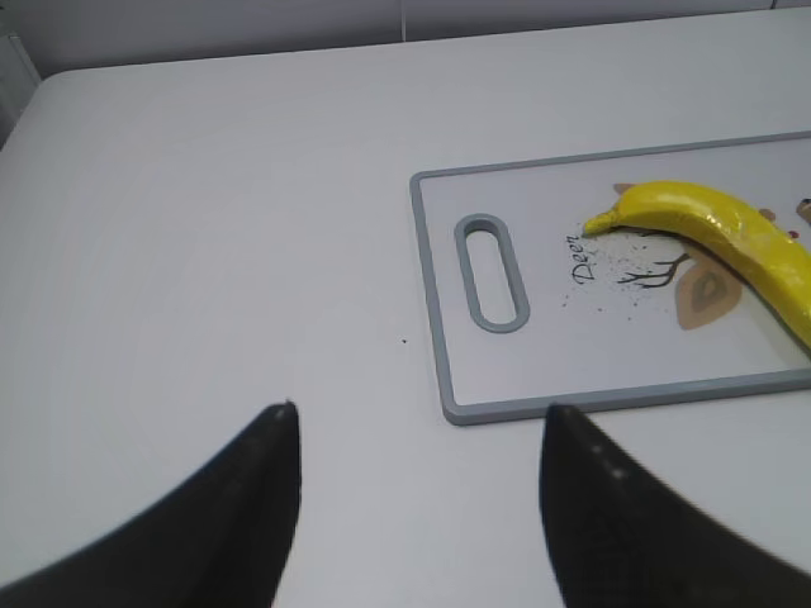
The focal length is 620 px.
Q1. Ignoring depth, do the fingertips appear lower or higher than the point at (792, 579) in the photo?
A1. higher

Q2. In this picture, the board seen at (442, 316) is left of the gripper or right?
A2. right

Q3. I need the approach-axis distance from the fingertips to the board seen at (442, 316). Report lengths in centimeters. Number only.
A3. 28.9

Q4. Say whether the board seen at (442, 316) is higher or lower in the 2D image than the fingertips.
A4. higher

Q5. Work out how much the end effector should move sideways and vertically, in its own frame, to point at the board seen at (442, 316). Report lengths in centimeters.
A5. 2.0 right; 9.5 down

